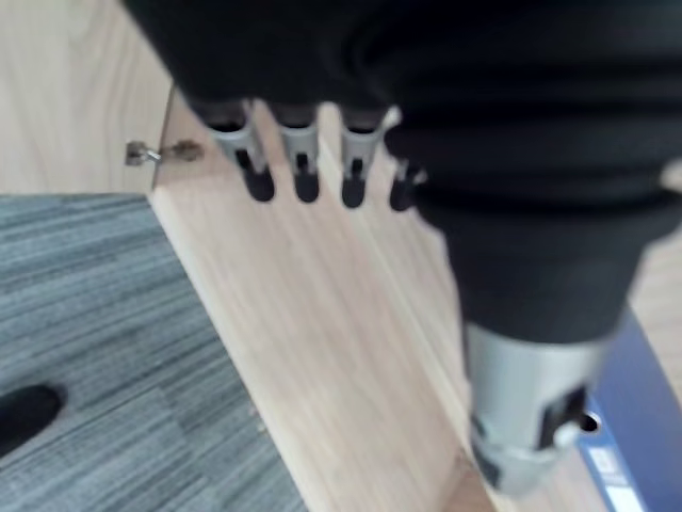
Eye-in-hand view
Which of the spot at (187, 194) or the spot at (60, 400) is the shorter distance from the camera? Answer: The spot at (60, 400)
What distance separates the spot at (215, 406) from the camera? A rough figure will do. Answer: 21 inches
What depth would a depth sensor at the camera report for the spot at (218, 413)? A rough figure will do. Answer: 21 inches
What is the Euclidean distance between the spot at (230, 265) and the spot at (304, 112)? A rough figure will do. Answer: 20 inches
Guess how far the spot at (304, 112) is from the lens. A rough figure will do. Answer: 4 inches
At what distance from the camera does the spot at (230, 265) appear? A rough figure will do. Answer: 22 inches
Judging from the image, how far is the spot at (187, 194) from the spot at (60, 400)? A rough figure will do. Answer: 14 inches
